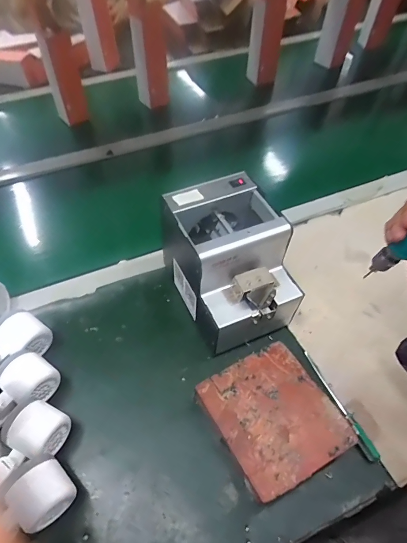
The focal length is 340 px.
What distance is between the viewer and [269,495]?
1.078 feet

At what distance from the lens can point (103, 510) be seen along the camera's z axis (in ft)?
1.125

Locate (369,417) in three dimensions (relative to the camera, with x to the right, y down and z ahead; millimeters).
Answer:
(210, 186, 426)

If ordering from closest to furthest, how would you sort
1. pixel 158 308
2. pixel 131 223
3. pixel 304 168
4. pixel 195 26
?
pixel 158 308
pixel 131 223
pixel 195 26
pixel 304 168

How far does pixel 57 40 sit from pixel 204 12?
1.808 ft

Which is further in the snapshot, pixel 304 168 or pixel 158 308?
pixel 304 168

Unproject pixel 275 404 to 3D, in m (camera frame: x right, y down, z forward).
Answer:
(0.083, 0.156, 0.386)

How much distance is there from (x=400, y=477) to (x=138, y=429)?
0.307 meters

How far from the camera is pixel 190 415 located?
41.1 centimetres

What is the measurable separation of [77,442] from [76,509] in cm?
7.2

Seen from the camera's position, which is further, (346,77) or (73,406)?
(346,77)

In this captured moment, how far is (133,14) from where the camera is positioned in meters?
0.791

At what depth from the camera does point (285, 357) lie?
0.426m

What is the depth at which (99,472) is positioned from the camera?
367 millimetres

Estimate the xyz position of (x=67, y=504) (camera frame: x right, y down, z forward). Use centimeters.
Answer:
(-14.3, 24.4, 32.5)

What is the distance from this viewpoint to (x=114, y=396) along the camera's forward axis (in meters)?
0.424

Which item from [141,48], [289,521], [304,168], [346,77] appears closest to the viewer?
[289,521]

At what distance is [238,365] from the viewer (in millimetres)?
418

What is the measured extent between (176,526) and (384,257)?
1.218ft

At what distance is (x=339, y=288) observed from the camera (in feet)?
1.830

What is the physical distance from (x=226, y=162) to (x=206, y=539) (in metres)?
0.998

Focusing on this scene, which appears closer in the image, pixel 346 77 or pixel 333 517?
pixel 333 517

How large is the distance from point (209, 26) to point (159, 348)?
1.067 metres
